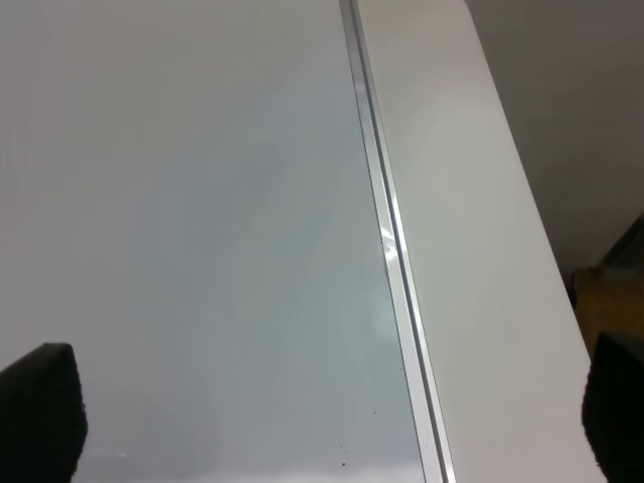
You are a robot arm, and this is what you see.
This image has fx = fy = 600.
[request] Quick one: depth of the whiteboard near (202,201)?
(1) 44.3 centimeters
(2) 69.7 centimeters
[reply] (1) 44.3 centimeters
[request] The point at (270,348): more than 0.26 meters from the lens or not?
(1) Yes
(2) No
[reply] (1) Yes
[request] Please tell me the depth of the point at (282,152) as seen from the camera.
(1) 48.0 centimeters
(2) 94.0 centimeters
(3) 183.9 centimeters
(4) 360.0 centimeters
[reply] (1) 48.0 centimeters
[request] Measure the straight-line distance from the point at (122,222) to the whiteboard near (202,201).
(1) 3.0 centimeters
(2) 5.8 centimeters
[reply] (2) 5.8 centimeters
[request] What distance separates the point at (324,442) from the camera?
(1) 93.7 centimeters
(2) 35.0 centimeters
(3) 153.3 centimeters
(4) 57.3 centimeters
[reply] (2) 35.0 centimeters
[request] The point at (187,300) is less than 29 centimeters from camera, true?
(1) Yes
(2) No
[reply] (2) No
